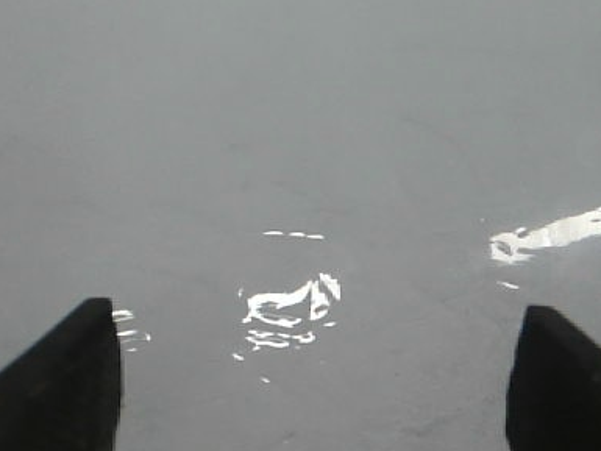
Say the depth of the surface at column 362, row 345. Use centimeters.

22.9 centimetres

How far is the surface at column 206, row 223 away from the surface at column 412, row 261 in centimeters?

6.4 centimetres

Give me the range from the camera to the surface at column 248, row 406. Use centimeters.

21.7 centimetres

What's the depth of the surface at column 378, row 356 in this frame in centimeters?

23.0 centimetres

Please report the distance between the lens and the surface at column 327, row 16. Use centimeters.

23.1 centimetres

